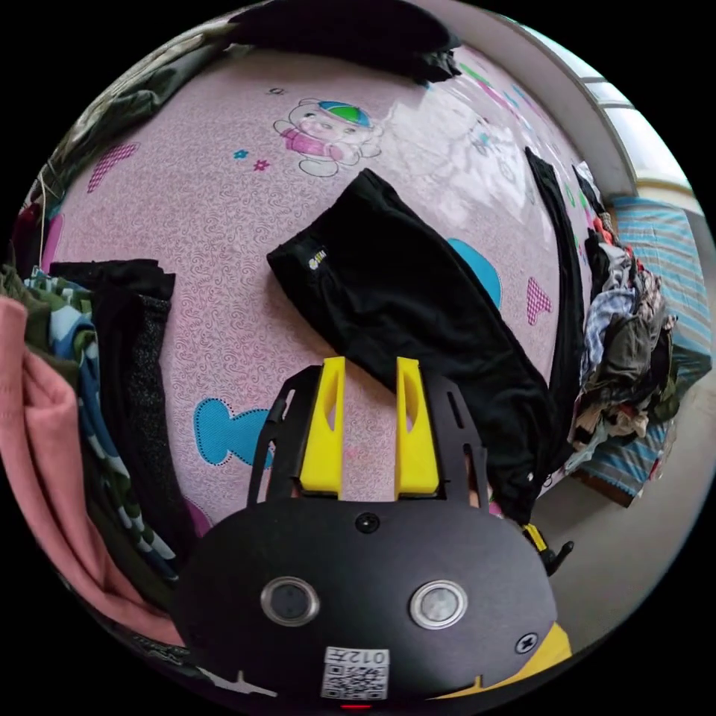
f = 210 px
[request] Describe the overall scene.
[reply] A fisheye camera looks past a black gripper with yellow fingers at a dark garment lying on a pink surface printed with cartoon figures. Folded and draped clothes line the left side, and a heap of mixed clothing sits on a blue striped surface to the right.
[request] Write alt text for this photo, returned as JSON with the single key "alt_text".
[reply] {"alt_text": "Fisheye view of a gripper over a dark garment on a pink cartoon-print surface, with piles of clothes on both sides"}
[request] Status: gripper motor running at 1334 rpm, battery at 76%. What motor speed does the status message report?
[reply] The gripper motor is running at 1334 rpm.
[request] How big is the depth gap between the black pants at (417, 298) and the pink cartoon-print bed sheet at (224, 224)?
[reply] 8.0 centimetres
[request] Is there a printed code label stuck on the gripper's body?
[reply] Yes, a QR code label.
